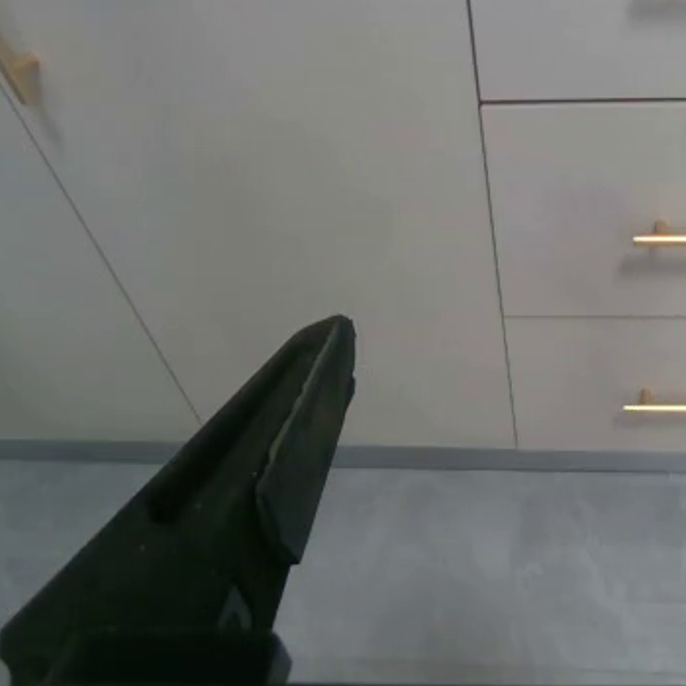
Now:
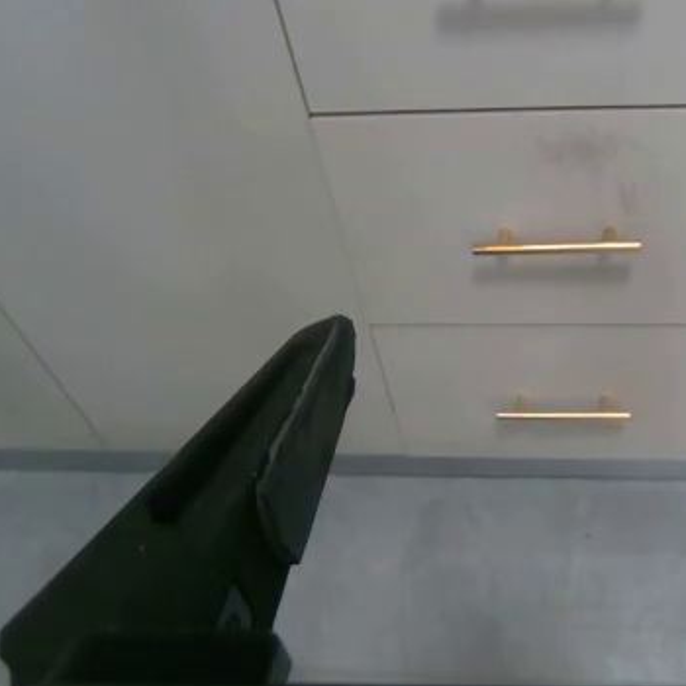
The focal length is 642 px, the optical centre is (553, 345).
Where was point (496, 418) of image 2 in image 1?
[622, 411]
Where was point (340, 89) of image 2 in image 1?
[519, 78]
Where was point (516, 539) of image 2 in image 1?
[625, 534]
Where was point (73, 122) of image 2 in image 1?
[239, 110]
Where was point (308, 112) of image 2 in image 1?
[479, 101]
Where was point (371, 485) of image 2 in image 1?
[471, 479]
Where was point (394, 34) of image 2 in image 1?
[585, 23]
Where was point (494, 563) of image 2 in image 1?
[606, 557]
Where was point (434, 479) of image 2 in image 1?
[534, 474]
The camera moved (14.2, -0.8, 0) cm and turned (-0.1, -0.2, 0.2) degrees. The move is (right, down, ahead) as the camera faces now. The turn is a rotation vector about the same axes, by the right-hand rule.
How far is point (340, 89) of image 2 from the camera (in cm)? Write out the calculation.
In image 1: (519, 78)
Lens distortion: small
Corrected for the turn = (519, 78) rotated by (0.1, 0.2, -0.2) degrees = (520, 77)
Shift in x = 520 - 340 = 180 px
Pixels from centre = 520 - 553 = -33 px
Depth = (focal length · move right - pixels from centre · move ahead) / shift = (642 · 14.2 - (-33) · 0) / 180 = (9116.4 - 0) / 180 = 9116.4 / 180 = 50.6 cm
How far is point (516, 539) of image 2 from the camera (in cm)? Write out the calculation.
In image 1: (625, 534)
Lens distortion: small
Corrected for the turn = (625, 534) rotated by (0.1, 0.2, -0.2) degrees = (628, 533)
Shift in x = 628 - 516 = 112 px
Pixels from centre = 628 - 553 = 75 px
Depth = (focal length · move right - pixels from centre · move ahead) / shift = (642 · 14.2 - 75 · 0) / 112 = (9116.4 - 0) / 112 = 9116.4 / 112 = 81.4 cm
